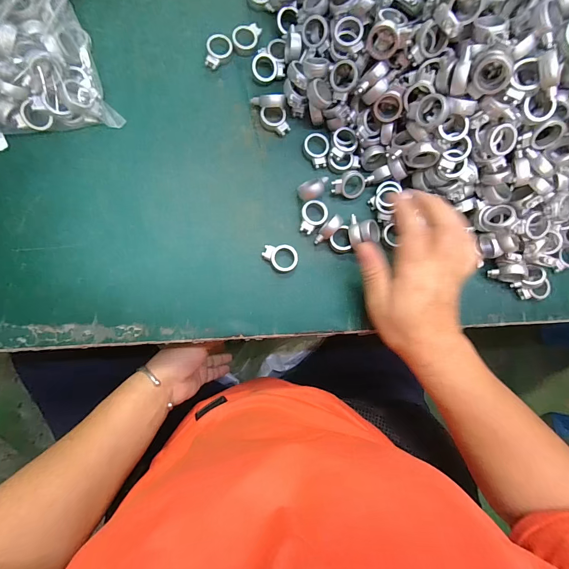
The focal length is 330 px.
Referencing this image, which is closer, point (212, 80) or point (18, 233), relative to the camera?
point (18, 233)

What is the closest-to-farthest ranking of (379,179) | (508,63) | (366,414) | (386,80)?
(508,63) → (386,80) → (379,179) → (366,414)

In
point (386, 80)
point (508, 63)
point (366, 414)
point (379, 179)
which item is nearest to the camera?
point (508, 63)

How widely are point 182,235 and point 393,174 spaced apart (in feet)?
0.705

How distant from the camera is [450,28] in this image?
0.254 metres

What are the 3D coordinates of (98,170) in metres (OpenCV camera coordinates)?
(-0.178, -0.109, 0.316)

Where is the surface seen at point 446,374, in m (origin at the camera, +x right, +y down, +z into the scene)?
(0.132, 0.074, 0.270)

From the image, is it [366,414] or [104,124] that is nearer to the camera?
[104,124]

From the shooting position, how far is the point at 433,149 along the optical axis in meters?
0.291

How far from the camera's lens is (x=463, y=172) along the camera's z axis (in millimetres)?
305

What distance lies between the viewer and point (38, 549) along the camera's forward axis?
0.803ft

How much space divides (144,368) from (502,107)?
40.8cm

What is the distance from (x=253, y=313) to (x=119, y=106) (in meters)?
0.238

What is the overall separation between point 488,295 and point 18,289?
457 millimetres

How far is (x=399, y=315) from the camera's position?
0.897 feet

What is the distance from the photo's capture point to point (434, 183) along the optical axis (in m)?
0.319

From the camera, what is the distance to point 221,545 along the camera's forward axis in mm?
172

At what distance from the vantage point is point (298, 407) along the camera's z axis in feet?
1.044

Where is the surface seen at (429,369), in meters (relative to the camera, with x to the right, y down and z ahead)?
(0.121, 0.071, 0.276)

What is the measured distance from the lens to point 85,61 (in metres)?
0.306

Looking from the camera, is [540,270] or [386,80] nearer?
[386,80]

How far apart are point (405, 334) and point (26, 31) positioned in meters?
0.398

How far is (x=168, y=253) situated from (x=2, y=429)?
3.391ft
